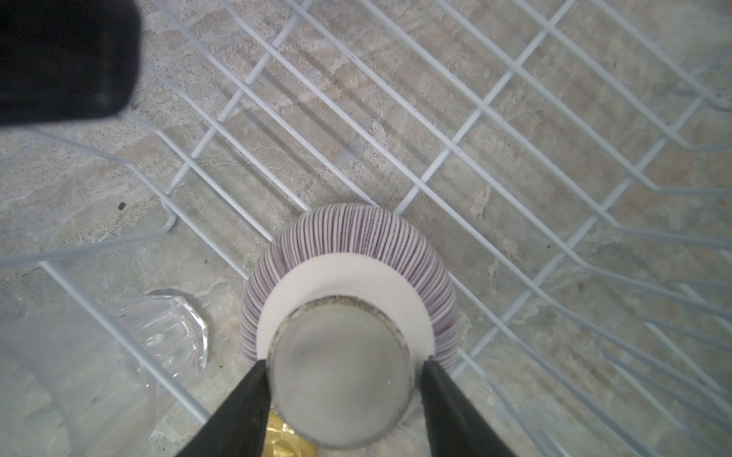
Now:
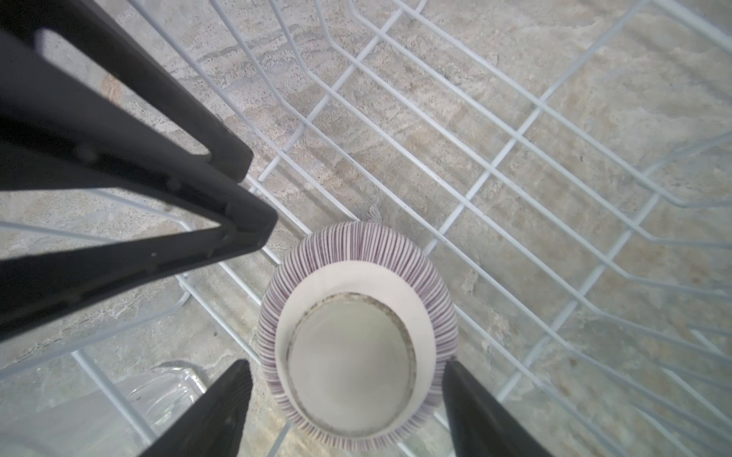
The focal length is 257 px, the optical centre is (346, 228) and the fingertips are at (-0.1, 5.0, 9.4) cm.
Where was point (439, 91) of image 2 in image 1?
out of view
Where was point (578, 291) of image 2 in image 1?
[600, 205]
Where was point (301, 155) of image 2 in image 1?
[294, 60]
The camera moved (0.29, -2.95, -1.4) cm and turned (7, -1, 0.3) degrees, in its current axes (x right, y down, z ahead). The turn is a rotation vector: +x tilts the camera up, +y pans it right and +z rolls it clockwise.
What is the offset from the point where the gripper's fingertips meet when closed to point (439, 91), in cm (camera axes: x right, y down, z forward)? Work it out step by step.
Same point in image 1: out of view, so can't triangulate
Estimated depth ~ 19.0 cm
Right of the camera ~ 6.9 cm
Down from the camera ~ -9.6 cm
Offset = (right, down, depth) - fingertips = (6.9, -9.6, 19.0) - (-0.1, 5.0, 9.4) = (7.0, -14.6, 9.6) cm
Between the fingers? no
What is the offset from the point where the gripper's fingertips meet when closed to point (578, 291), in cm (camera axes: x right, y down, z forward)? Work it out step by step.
Same point in image 1: (600, 205)
Lens distortion: small, but non-square pixels can throw off triangulation
Estimated depth ~ 17.0 cm
Right of the camera ~ 15.4 cm
Down from the camera ~ 3.9 cm
Offset = (right, down, depth) - fingertips = (15.4, 3.9, 17.0) - (-0.1, 5.0, 9.4) = (15.5, -1.1, 7.6) cm
Between the fingers? no
